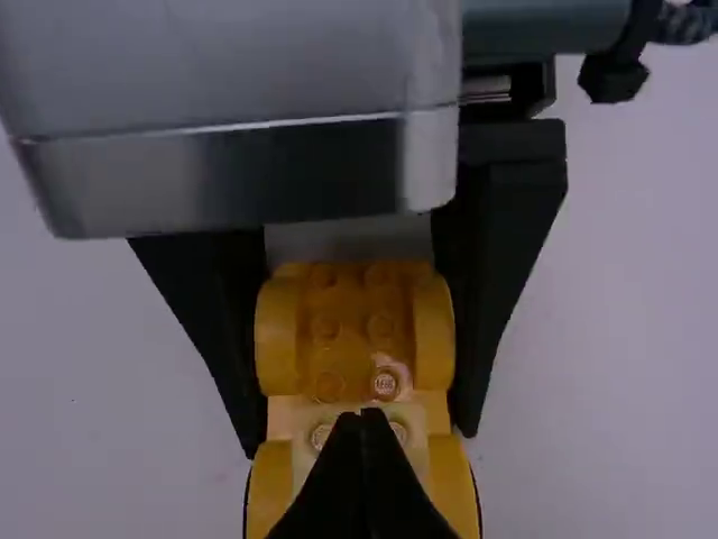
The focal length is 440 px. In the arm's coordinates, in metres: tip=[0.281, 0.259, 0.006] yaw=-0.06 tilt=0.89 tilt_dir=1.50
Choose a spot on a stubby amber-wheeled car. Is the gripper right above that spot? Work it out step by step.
Stubby amber-wheeled car: pixel (353, 354)
Where the gripper would land: (363, 449)
Gap right in the picture: about -0.002 m
Gap up in the picture: about 0.021 m
Picture right, in the arm's axes = (cos(yaw), sin(yaw)) = (cos(-0.06), sin(-0.06)) = (0.998, -0.060)
Picture up, in the arm's axes = (-sin(yaw), cos(yaw)) = (0.060, 0.998)
Move = gap right * picture right + gap up * picture up = -0.002 * (0.998, -0.060) + 0.021 * (0.060, 0.998) = (-0.001, 0.021) m
New position = tip + move = (0.281, 0.259) + (-0.001, 0.021) = (0.280, 0.280) m
Distance to move = sqrt((-0.001)^2 + 0.021^2) = 0.021 m
Lined up (within 0.02 m)? 0.021 >= 0.02, so no
